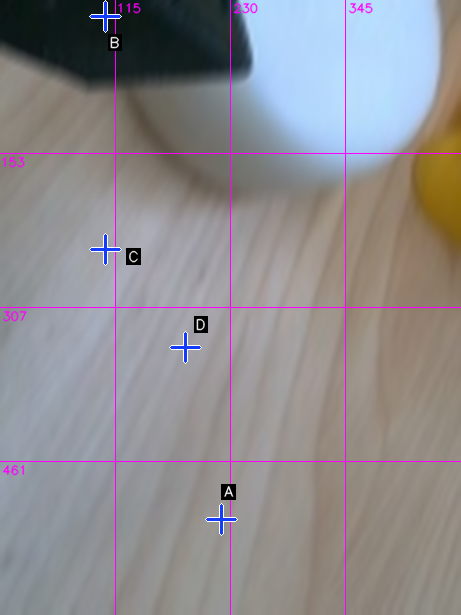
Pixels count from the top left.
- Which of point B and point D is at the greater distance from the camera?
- Point D.
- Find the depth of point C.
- 156 mm.
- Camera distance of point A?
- 172 mm.
